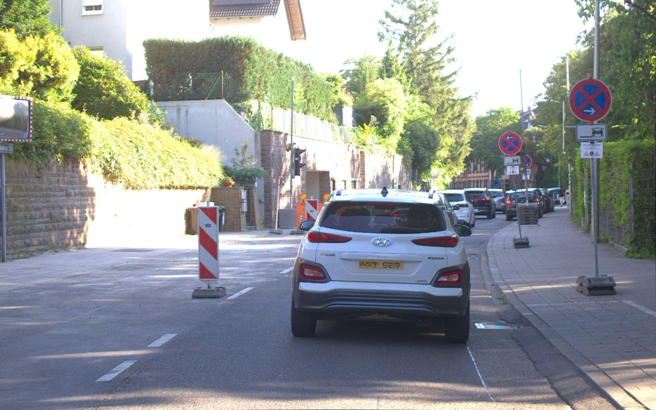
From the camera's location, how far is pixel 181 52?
48.0 m

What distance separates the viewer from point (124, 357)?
10459 mm

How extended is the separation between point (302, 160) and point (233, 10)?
23.2 m

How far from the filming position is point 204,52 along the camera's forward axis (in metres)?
47.8

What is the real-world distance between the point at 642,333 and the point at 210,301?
6.30 metres

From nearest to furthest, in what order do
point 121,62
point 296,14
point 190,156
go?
point 190,156 < point 121,62 < point 296,14

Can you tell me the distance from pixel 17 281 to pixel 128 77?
89.3 ft

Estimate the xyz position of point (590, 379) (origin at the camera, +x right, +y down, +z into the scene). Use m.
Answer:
(2.13, 1.43, 9.41)

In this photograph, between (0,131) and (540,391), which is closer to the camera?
(540,391)

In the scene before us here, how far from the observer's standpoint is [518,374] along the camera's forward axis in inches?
399

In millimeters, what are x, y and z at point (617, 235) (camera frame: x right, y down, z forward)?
(7874, 920, 31601)

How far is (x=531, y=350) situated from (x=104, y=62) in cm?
3641

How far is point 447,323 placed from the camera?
1133cm

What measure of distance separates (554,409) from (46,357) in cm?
471

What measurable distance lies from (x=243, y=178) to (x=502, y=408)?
3587 centimetres

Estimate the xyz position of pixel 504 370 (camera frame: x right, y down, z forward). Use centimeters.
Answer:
(158, 149, 1037)

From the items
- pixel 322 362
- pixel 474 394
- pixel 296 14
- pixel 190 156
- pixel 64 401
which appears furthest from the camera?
pixel 296 14

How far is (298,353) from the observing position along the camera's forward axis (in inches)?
430

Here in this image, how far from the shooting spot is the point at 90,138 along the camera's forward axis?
95.0 feet

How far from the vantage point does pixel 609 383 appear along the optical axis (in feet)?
29.9

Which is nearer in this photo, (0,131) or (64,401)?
(64,401)

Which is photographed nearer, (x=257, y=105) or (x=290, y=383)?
(x=290, y=383)

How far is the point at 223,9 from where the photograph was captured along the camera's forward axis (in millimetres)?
68284
